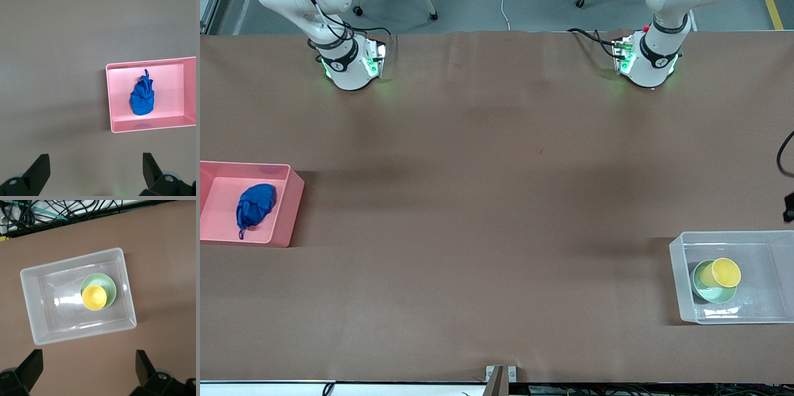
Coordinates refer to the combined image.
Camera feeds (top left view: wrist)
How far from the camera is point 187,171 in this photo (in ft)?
2.19

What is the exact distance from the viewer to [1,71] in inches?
25.05

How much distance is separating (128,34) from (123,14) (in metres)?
0.07

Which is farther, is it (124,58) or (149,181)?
(124,58)

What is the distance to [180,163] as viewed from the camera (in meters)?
0.66

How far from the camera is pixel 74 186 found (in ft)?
2.29

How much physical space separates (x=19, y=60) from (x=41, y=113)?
22.2cm

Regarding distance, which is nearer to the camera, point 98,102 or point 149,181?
point 149,181

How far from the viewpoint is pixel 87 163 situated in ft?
2.23

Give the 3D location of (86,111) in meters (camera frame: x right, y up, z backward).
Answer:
(-0.048, -0.054, -0.646)

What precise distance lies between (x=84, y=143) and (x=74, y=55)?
1.196 feet

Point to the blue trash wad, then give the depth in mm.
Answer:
[141, 100], 604 mm

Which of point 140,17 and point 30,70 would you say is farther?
point 30,70

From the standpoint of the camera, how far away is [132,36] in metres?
0.60

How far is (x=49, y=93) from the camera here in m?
0.64

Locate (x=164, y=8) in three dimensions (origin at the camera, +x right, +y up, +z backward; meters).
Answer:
(0.247, 0.337, -0.576)

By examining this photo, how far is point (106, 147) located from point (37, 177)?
1.859 feet

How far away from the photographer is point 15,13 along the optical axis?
602 millimetres

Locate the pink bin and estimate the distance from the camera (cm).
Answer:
[191,94], 57.7 cm
